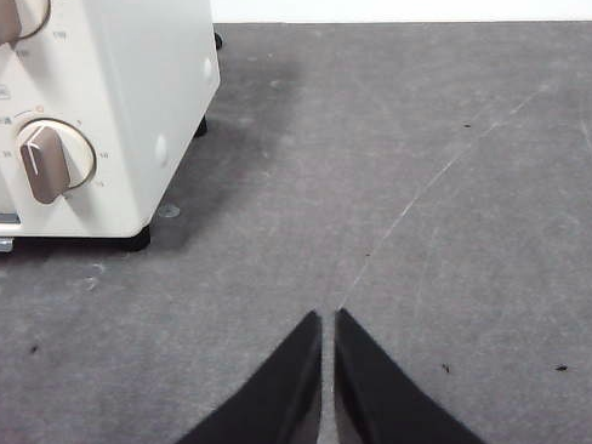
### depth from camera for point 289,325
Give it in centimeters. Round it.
28 cm

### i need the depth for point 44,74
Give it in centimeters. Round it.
24 cm

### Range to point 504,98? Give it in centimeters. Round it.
48 cm

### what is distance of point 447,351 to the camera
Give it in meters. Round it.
0.26 m

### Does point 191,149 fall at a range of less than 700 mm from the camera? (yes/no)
yes

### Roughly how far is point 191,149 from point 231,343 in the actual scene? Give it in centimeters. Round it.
20 cm

